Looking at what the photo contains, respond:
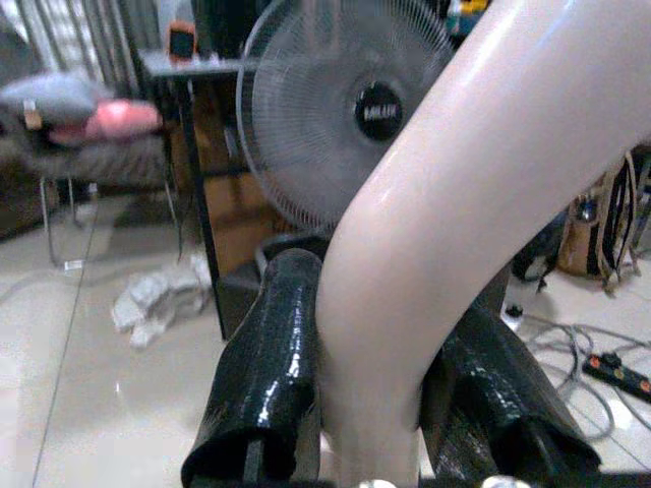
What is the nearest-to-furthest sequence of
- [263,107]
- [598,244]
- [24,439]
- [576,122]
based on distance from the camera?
[576,122], [263,107], [24,439], [598,244]

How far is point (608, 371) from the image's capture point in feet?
3.053

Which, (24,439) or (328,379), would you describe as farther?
(24,439)

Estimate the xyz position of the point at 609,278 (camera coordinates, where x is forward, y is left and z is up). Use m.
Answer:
(1.203, -0.835, -0.118)

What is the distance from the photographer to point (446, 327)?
0.201 feet

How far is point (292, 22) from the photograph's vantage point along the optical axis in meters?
0.636

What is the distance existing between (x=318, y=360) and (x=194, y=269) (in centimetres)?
121.3

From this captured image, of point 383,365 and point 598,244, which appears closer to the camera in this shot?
point 383,365

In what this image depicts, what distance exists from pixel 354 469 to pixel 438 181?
55mm

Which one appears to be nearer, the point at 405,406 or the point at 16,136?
the point at 405,406

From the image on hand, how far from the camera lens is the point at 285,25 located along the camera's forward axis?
0.632m

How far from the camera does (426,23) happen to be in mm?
732

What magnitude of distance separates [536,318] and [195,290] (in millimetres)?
940

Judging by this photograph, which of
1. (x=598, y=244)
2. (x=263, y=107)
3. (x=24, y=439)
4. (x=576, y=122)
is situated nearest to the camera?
(x=576, y=122)

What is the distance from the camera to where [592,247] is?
3.952 feet

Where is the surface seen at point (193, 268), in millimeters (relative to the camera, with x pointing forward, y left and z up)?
(1223, 390, -92)

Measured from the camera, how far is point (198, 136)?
924 millimetres

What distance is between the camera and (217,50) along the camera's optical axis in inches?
39.91

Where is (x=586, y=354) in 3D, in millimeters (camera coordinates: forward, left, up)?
(997, -636, -283)

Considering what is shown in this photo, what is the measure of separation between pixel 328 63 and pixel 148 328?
866 millimetres

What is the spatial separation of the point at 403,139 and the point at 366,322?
2.8 centimetres

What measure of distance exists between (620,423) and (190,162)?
1.059 metres

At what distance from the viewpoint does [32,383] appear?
989mm
